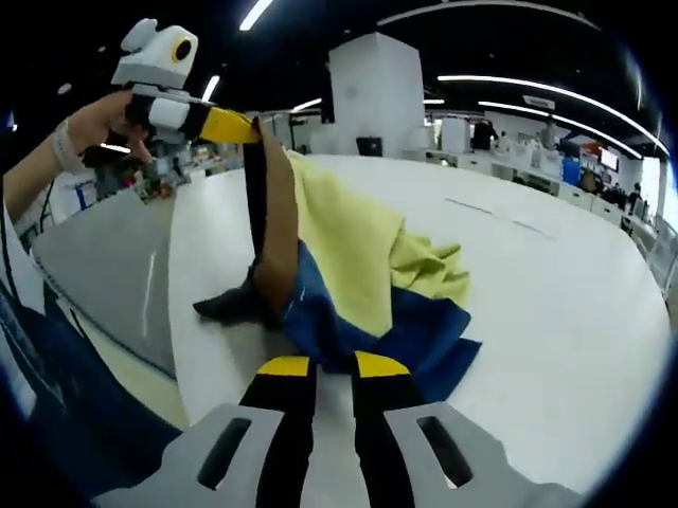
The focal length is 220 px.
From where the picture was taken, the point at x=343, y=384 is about 13.5cm away.
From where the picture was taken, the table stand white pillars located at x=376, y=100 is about 242.7cm away.
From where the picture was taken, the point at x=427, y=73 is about 344.0cm away.
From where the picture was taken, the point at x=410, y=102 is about 257.9cm away.
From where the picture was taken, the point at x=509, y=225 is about 33.7cm away.
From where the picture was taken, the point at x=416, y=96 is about 261.5cm away.
